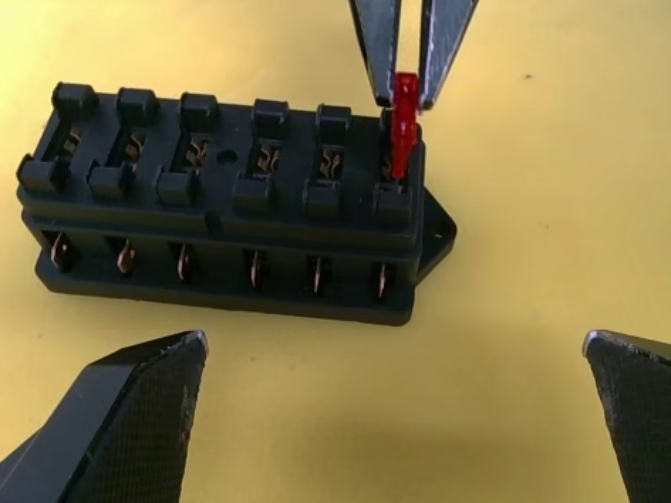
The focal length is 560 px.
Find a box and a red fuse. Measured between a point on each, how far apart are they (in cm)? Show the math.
Box: at (229, 229), depth ≈ 13.3 cm
Red fuse: at (407, 105), depth ≈ 11.8 cm
Difference across the image ≈ 4.7 cm
Depth difference = 13.3 - 11.8 = 1.5 cm
Straight-line distance = √(difference across the image² + depth difference²) = √(4.7² + 1.5²) = 4.9 cm
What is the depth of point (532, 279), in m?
0.15
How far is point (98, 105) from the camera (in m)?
0.14
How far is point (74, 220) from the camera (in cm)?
13.6
